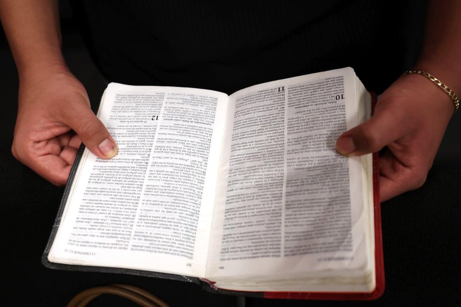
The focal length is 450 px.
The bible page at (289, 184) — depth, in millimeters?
418

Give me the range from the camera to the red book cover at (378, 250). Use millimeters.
388

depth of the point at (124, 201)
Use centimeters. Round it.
43

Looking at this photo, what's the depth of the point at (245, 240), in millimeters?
406

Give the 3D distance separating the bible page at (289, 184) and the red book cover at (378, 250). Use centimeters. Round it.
10

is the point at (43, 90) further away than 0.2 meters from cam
Yes.

